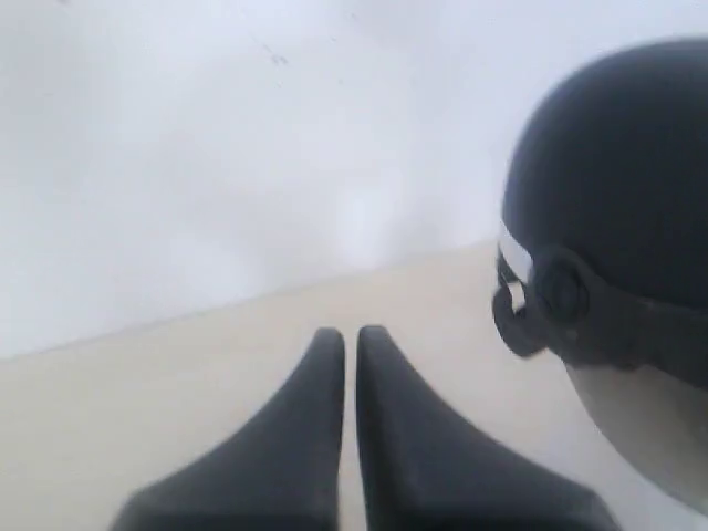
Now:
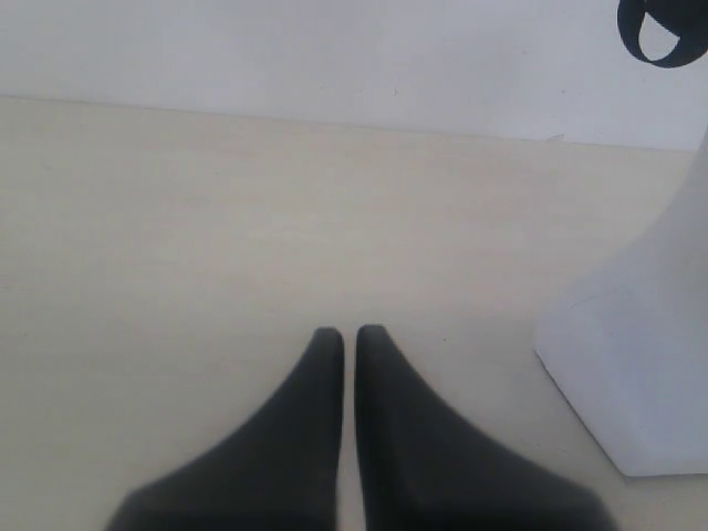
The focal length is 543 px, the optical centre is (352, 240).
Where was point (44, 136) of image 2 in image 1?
[109, 399]
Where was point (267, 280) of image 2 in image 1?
hidden
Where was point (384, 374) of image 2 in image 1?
on the gripper
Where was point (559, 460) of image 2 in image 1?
out of view
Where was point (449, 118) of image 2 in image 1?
[410, 252]
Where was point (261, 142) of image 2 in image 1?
[269, 340]
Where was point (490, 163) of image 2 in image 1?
[451, 296]
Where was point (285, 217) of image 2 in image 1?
hidden
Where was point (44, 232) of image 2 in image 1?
hidden
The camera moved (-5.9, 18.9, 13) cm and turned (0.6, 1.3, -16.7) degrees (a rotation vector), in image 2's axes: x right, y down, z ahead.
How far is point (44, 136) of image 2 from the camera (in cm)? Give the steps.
Same point in image 1: (109, 399)
Lens distortion: small
Without the rotation = (109, 399) rotated by (-0.6, -1.3, 16.7) degrees = (57, 327)
Parallax in y = 327 - 136 = 191 px
Pixels from centre = 327 - 240 = 87 px
Depth = (focal length * move down - pixels from centre * move ahead) / parallax = (543 * 18.9 - 87 * 13) / 191 = (10262.7 - 1131) / 191 = 9131.7 / 191 = 47.8 cm
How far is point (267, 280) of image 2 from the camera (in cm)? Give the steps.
Same point in image 1: hidden, so can't triangulate
Estimated depth ≈ 34.7 cm
